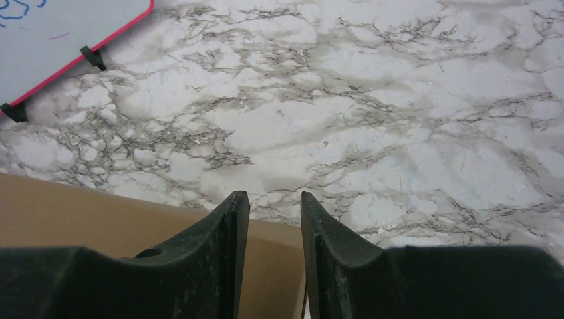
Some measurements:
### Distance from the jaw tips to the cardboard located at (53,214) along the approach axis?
~3.1 cm

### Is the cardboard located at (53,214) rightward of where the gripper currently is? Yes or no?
no

